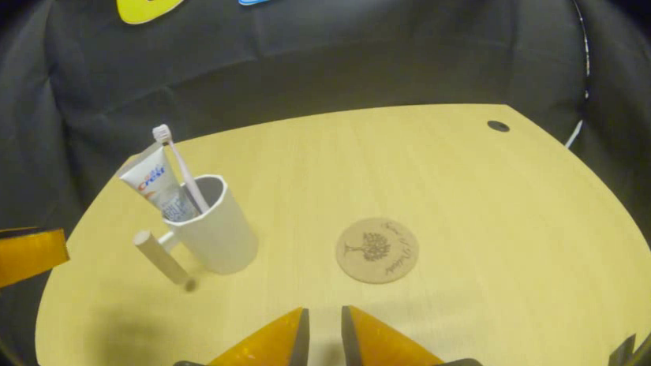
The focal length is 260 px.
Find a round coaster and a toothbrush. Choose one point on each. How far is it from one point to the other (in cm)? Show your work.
Round coaster: at (378, 245), depth ≈ 28.0 cm
Toothbrush: at (161, 133), depth ≈ 19.5 cm
Offset across the image ≈ 24.3 cm
Depth offset = 28.0 − 19.5 = 8.5 cm
Total distance = √(offset across the image² + depth offset²) = √(24.3² + 8.5²) = 25.7 cm
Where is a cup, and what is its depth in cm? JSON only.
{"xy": [217, 237], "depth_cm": 24.0}
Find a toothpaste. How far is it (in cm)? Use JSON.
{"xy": [147, 173], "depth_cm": 16.2}
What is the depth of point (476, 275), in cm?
22.7
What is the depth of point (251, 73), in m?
0.498
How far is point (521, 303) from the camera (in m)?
0.188
